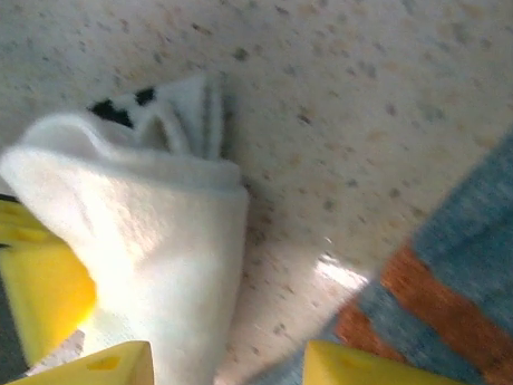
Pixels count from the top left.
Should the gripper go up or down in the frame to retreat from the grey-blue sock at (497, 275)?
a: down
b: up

a

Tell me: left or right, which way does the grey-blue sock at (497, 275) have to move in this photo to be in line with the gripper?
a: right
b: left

b

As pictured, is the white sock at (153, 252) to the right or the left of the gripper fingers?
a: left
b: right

a

